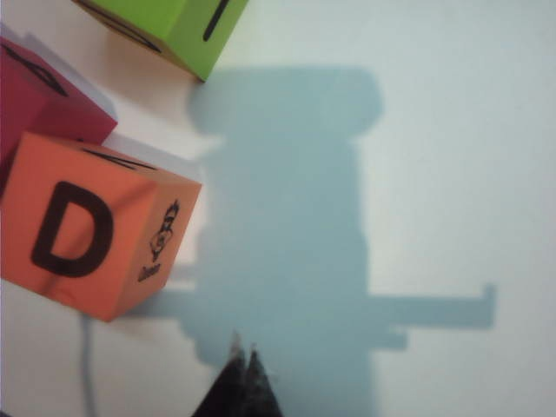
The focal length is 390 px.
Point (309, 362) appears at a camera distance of 18.2 cm.
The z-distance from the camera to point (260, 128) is 17.9 cm.
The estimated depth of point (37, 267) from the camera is 13.5 cm.
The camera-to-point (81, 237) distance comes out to 13.4 cm.
